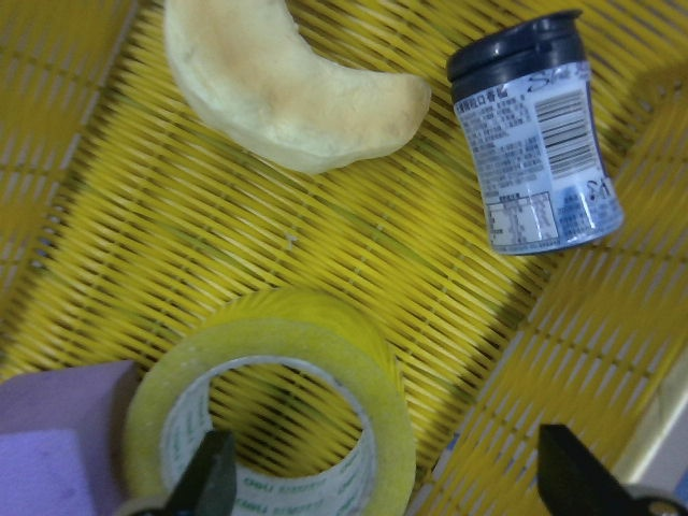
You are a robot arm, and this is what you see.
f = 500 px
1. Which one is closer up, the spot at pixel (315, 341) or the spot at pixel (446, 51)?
The spot at pixel (315, 341).
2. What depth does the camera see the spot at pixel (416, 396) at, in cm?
23.5 cm.
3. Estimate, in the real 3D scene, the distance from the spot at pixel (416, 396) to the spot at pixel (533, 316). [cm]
6.5 cm.
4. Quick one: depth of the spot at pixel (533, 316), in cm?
22.6 cm.
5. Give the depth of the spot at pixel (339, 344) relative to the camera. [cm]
18.0 cm.
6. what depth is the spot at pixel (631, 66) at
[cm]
20.3 cm.
